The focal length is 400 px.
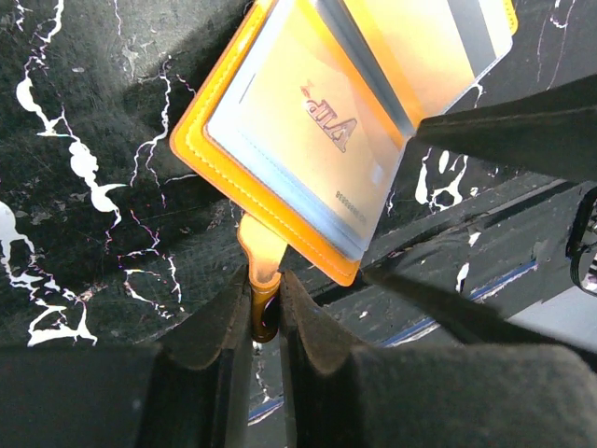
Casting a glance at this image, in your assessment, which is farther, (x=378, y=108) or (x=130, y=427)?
(x=378, y=108)

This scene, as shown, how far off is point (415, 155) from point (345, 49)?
84mm

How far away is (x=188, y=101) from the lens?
0.477ft

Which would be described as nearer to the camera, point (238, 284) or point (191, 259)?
point (238, 284)

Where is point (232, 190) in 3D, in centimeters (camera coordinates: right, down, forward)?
(-2.1, -1.1, 12.9)

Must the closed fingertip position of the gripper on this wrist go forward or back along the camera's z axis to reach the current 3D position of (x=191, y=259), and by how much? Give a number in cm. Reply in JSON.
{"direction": "forward", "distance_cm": 2.9}

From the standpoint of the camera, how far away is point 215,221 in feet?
0.57

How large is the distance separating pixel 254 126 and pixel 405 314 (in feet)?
0.68

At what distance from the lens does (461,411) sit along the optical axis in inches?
1.23

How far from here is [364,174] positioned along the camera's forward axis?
17.2 cm

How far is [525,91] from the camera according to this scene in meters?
0.24

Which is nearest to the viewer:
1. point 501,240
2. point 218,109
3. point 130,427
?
point 130,427

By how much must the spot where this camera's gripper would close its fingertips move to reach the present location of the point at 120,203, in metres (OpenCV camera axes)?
(-0.056, -0.027, 0.001)

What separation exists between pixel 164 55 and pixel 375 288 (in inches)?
7.35

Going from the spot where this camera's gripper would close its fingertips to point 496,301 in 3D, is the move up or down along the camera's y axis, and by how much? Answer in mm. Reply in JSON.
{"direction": "down", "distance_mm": 46}

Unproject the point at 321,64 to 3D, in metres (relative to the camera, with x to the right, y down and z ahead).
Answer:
(0.008, -0.057, 0.147)

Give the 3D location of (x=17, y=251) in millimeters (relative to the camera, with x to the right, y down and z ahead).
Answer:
(-102, 10, 138)

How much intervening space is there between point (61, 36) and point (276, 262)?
9.7 cm

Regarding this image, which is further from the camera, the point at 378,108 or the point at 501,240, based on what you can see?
the point at 501,240

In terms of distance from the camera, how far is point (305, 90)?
0.14 meters

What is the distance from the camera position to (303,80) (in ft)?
0.47

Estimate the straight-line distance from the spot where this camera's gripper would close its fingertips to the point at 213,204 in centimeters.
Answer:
4.2

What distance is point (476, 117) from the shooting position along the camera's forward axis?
0.482ft

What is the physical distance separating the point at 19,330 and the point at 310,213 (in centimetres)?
12.5

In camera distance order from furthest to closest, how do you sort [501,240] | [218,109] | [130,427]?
[501,240] > [218,109] > [130,427]

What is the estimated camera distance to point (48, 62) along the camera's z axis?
118mm
